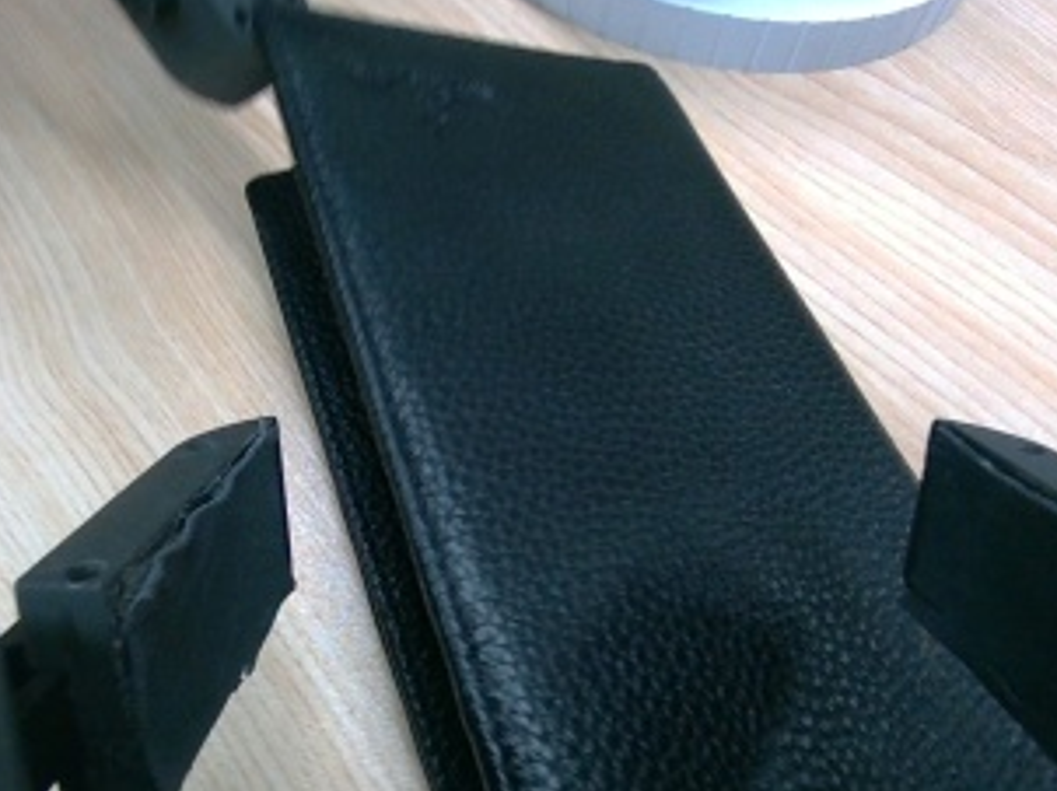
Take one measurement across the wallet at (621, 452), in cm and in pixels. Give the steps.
Real size ≈ 8.6 cm
Edge pixels: (368, 589), (827, 343)
Size in pixels = √((827 - 368)² + (589 - 343)²) = 521 px
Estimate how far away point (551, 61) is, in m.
0.152
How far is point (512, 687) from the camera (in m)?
0.080
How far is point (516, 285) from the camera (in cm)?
10.8
